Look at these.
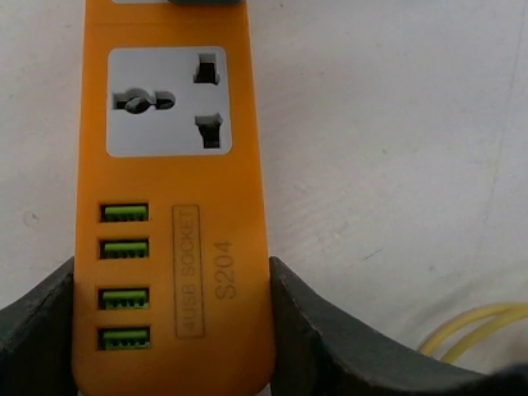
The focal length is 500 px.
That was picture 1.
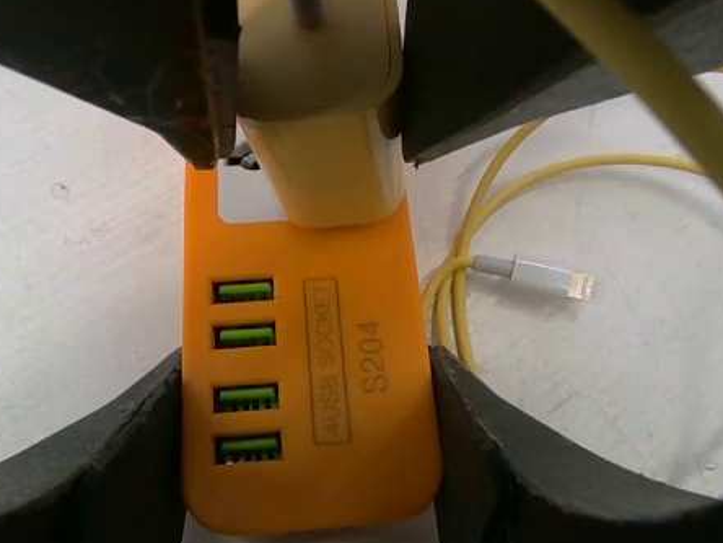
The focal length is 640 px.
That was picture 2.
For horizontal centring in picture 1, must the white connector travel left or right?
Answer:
right
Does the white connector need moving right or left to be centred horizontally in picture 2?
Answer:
left
